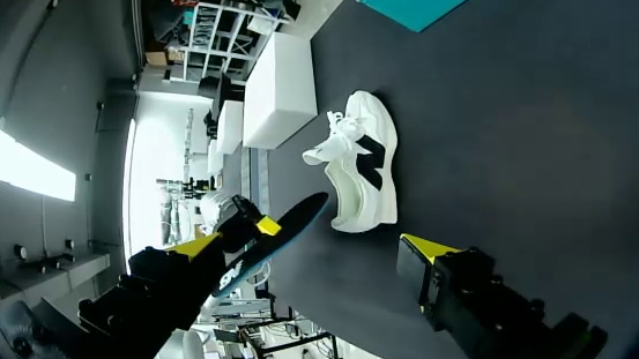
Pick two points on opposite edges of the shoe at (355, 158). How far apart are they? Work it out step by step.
Actual size ≈ 23.4 cm
Endpoints: (337, 113), (382, 222)
Size in pixels = sqrt((382 - 337)^2 + (222 - 113)^2) = 118 px
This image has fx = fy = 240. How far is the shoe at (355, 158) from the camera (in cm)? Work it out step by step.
Distance = focal length * actual size / size in pixels = 240 * 23.4 / 118 = 47.6 cm
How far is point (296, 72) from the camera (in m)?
0.74
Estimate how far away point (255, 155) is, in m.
1.37
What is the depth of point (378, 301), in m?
0.44
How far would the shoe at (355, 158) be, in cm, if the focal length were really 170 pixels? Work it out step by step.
Distance = focal length * actual size / size in pixels = 170 * 23.4 / 118 = 33.7 cm
